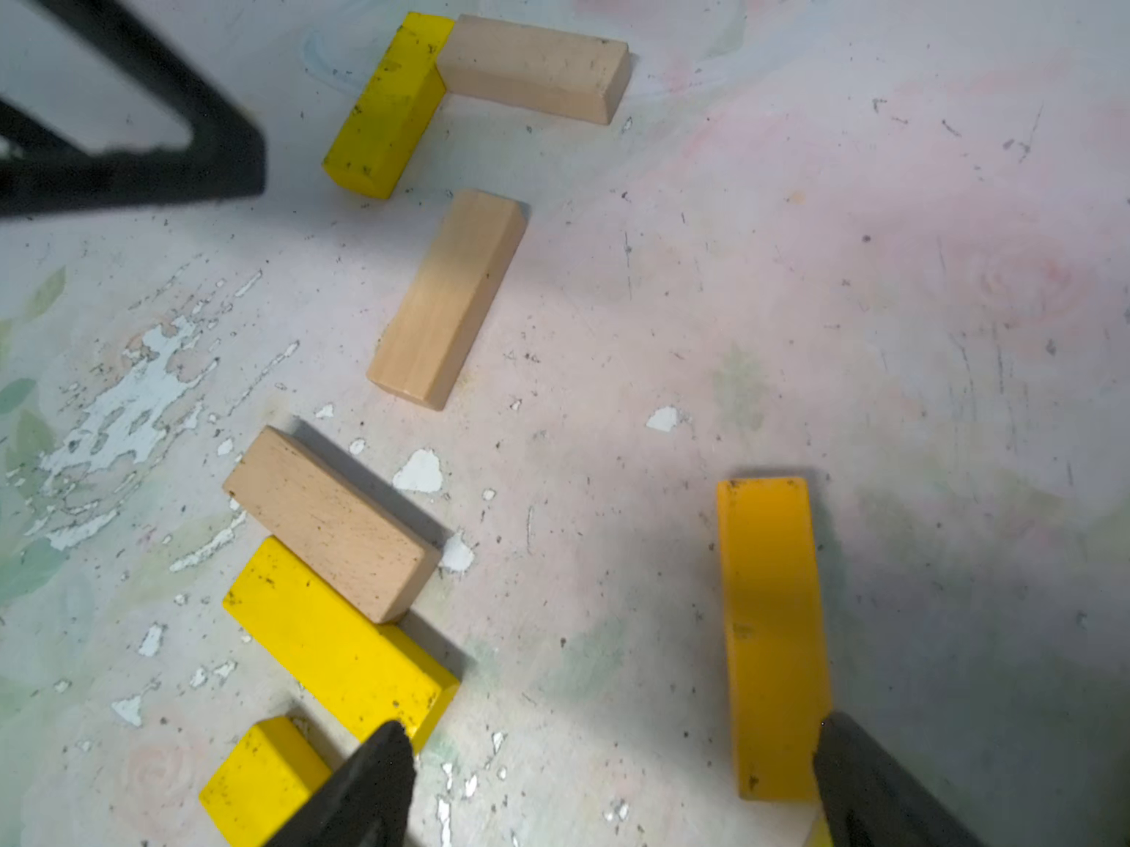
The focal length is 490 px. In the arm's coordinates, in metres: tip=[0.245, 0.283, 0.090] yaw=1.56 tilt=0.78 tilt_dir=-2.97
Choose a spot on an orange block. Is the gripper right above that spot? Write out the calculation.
Orange block: pixel (776, 639)
Spot straight below the gripper: (641, 685)
Error right in the picture ≈ 0.044 m
Error up in the picture ≈ 0.015 m
Picture right, in the arm's axes = (cos(yaw), sin(yaw)) = (cos(1.56), sin(1.56)) = (0.011, 1.000)
Picture up, in the arm's axes = (-sin(yaw), cos(yaw)) = (-1.000, 0.011)
Move = error right · picture right + error up · picture up = 0.044 · (0.011, 1.000) + 0.015 · (-1.000, 0.011) = (-0.015, 0.044) m
Goal = tip + move = (0.245, 0.283) + (-0.015, 0.044) = (0.230, 0.327) m
Distance to move = √((-0.015)² + 0.044²) = 0.046 m
Lined up (within 0.02 m)? 0.046 ≥ 0.02, so no
